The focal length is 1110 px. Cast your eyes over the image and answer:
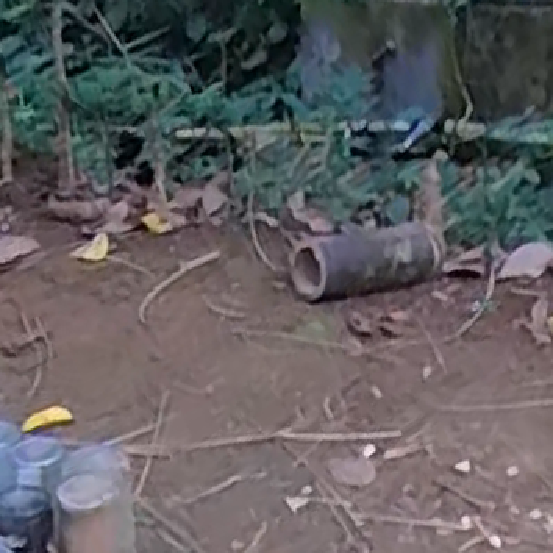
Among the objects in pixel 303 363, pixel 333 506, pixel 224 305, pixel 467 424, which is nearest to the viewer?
pixel 333 506

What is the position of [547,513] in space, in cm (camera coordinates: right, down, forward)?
(32.2, 28.3, 133.2)

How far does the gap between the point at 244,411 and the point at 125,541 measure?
0.497 m

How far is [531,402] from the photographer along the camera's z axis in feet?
5.183

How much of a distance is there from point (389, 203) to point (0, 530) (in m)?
1.704

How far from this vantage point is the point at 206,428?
1.484 meters

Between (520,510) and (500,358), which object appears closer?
(520,510)

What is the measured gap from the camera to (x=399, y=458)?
1.448 meters

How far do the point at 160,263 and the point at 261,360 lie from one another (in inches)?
16.98

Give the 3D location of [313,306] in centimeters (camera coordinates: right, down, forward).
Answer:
(6.0, 5.2, 187.0)

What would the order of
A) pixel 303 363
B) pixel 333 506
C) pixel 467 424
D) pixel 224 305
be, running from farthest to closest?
pixel 224 305
pixel 303 363
pixel 467 424
pixel 333 506

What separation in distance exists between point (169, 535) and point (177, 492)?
0.094 meters

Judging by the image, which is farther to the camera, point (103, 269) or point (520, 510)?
point (103, 269)

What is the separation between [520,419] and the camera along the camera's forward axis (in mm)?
1542

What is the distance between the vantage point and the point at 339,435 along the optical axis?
4.928 feet

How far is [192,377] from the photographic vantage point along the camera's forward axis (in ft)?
5.210

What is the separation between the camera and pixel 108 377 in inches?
63.04

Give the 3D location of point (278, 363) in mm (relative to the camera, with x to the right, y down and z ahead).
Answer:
(3, 131, 1675)

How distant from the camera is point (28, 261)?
206.1 centimetres

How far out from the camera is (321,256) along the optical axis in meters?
1.882

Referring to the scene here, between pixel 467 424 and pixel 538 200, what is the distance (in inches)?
52.48

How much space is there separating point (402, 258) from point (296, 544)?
78.2 cm
